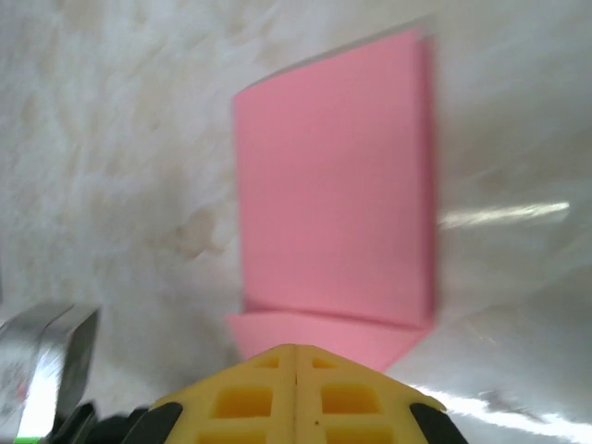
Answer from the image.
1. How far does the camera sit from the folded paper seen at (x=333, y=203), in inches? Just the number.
5.7
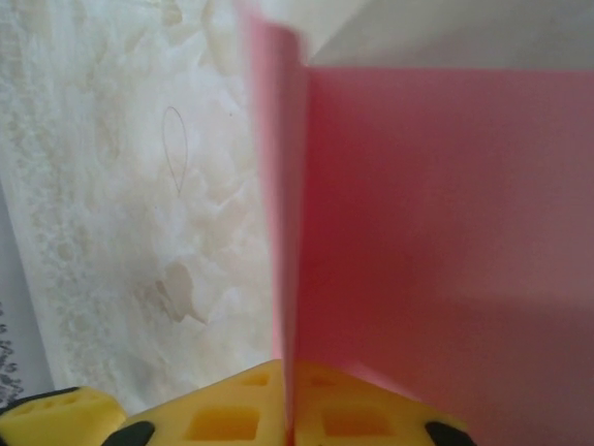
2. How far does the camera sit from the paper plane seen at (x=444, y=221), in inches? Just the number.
3.1
